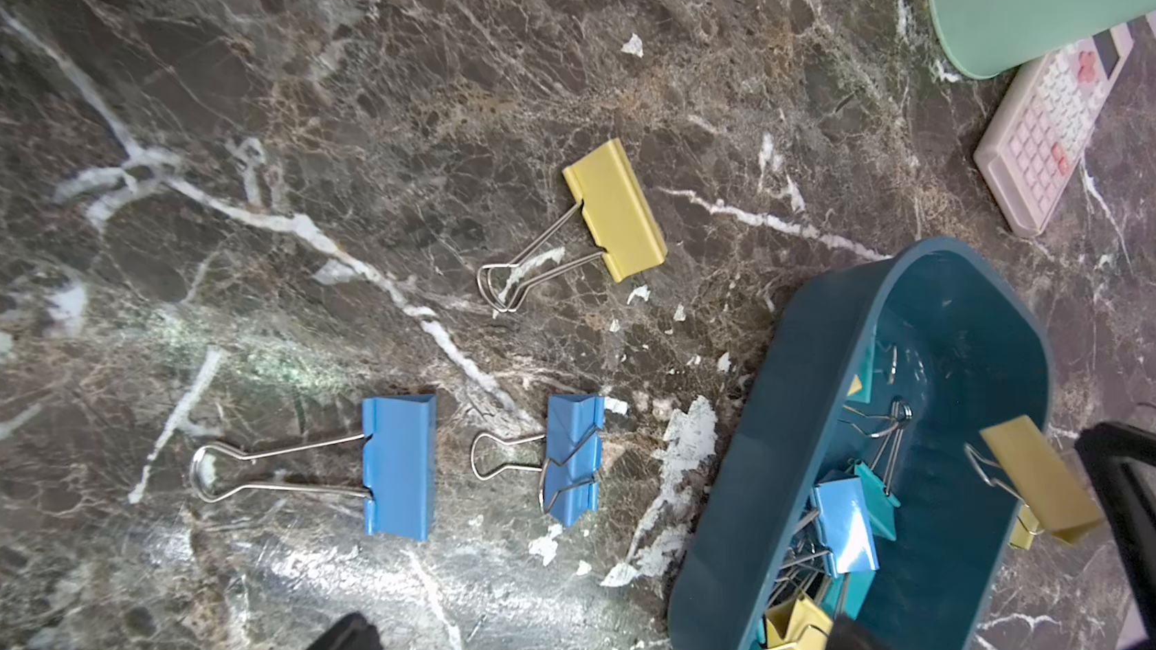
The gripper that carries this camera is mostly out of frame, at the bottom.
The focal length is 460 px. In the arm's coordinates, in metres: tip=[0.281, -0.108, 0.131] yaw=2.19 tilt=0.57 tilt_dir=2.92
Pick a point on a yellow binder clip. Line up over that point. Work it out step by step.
Yellow binder clip: pixel (600, 180)
Spot straight below the gripper: (479, 478)
Error right in the image ≈ 0.049 m
Error up in the image ≈ 0.117 m
Image right, in the arm's axes = (cos(yaw), sin(yaw)) = (cos(2.19), sin(2.19)) = (-0.580, 0.814)
Image up, in the arm's axes = (-sin(yaw), cos(yaw)) = (-0.814, -0.580)
Move = error right × image right + error up × image up = 0.049 × (-0.580, 0.814) + 0.117 × (-0.814, -0.580) = (-0.124, -0.028) m
Target = tip + move = (0.281, -0.108) + (-0.124, -0.028) = (0.157, -0.136) m
Length of the move = √((-0.124)² + (-0.028)²) = 0.127 m
Lined up before the move (within 0.02 m)? 0.127 ≥ 0.02, so no
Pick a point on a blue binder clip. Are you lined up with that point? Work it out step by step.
Blue binder clip: pixel (398, 432)
Spot straight below the gripper: (479, 478)
Error right in the image ≈ -0.032 m
Error up in the image ≈ 0.024 m
Image right, in the arm's axes = (cos(yaw), sin(yaw)) = (cos(2.19), sin(2.19)) = (-0.580, 0.814)
Image up, in the arm's axes = (-sin(yaw), cos(yaw)) = (-0.814, -0.580)
Move = error right × image right + error up × image up = -0.032 × (-0.580, 0.814) + 0.024 × (-0.814, -0.580) = (-0.001, -0.040) m
Target = tip + move = (0.281, -0.108) + (-0.001, -0.040) = (0.280, -0.148) m
Length of the move = √((-0.001)² + (-0.040)²) = 0.040 m
Lined up (within 0.02 m)? 0.040 ≥ 0.02, so no
